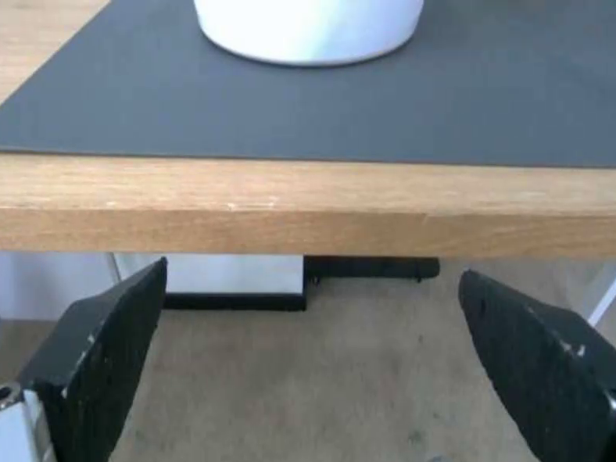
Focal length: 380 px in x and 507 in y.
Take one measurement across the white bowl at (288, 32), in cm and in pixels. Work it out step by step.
True size ≈ 16.2 cm
Edges: (204, 32), (413, 32)
Size in pixels = 413 − 204 = 209 px
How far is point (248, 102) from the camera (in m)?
0.245
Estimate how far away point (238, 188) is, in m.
0.194
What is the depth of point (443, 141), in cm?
21.8
